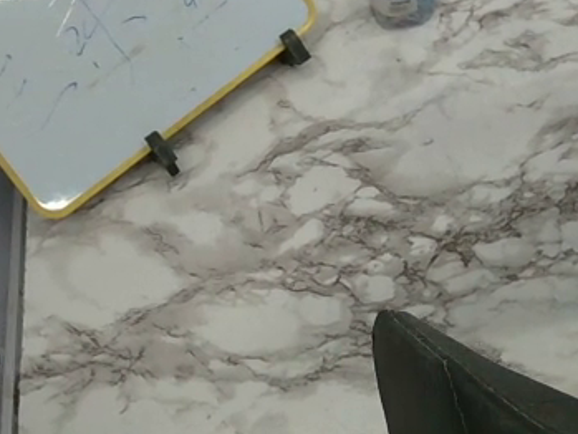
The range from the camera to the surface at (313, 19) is 57.6 cm.
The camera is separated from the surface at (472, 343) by 44.9 cm.
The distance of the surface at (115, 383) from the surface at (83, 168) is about 18.2 cm.
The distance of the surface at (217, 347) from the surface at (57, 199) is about 18.8 cm.
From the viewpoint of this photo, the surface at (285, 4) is 57.2 cm away.
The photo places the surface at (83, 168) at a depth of 53.6 cm.
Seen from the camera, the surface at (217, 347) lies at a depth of 47.9 cm.
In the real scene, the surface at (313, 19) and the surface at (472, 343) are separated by 30.4 cm, point to point.
